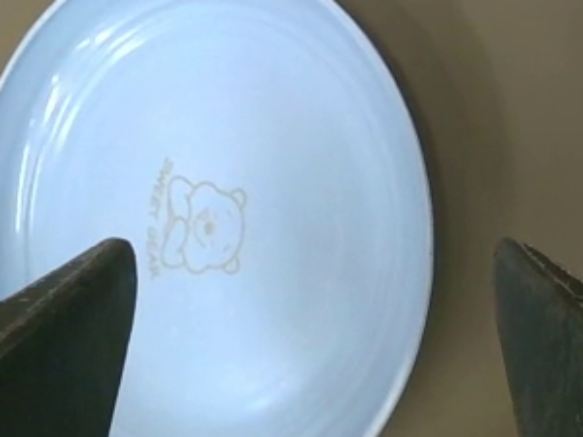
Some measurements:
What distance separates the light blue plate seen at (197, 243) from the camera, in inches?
10.6 in
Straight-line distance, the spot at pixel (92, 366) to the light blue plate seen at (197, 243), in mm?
146 mm
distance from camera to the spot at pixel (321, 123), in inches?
9.6 in
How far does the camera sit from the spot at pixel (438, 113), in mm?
236 mm
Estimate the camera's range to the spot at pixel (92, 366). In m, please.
0.124 m
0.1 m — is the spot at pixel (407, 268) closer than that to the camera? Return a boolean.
false
